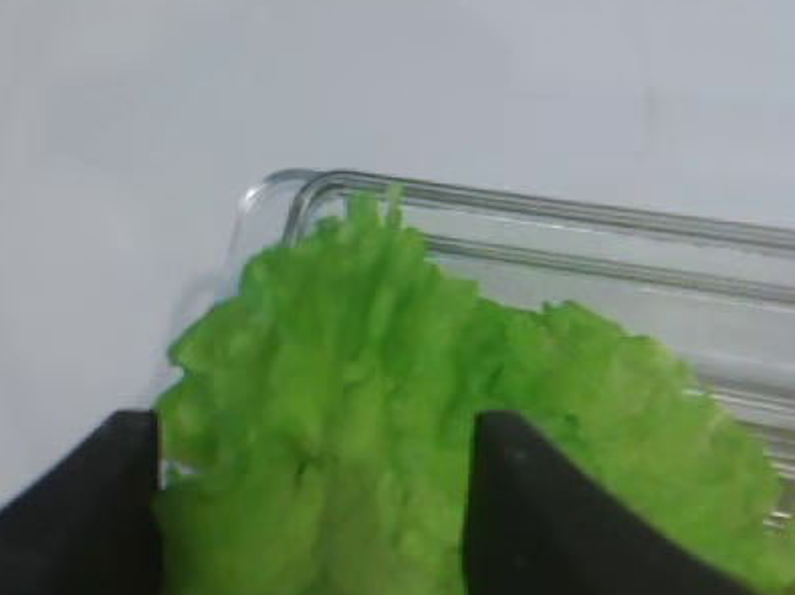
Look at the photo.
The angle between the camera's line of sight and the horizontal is 70 deg.
